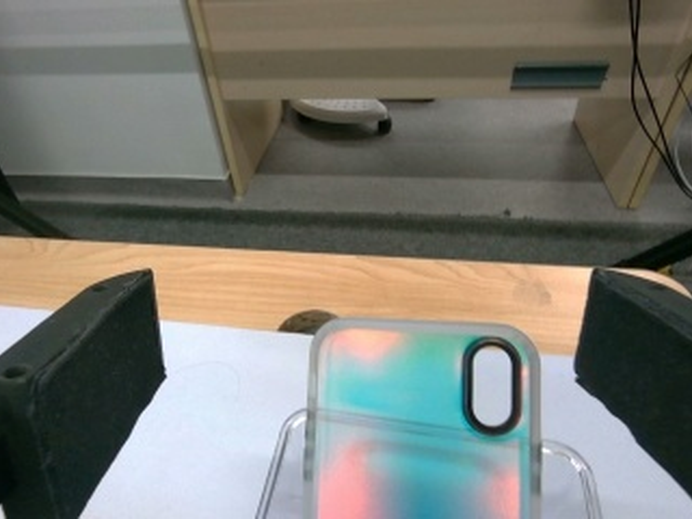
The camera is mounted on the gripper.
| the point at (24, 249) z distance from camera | 40.0cm |
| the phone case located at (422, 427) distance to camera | 15.7cm |
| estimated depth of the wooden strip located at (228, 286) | 35.1cm |
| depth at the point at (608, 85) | 116.5cm |
